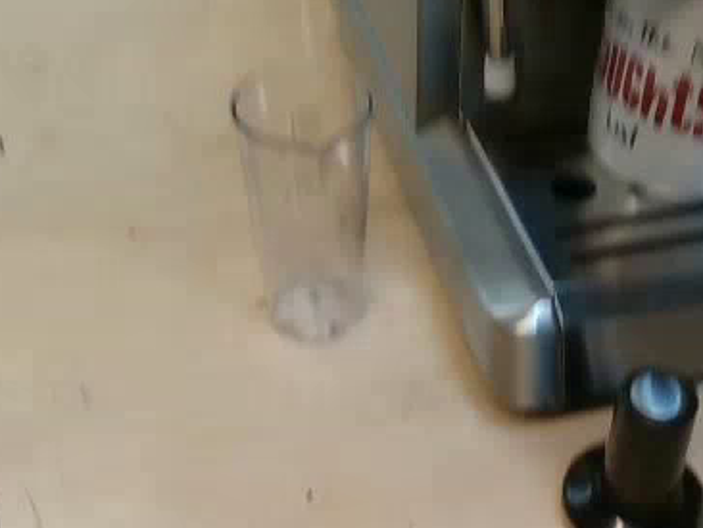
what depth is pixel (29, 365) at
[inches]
19.0
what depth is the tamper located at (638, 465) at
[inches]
14.9
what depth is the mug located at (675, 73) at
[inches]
16.6
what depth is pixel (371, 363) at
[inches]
18.7
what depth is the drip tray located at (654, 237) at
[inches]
17.5
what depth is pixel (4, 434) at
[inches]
17.9
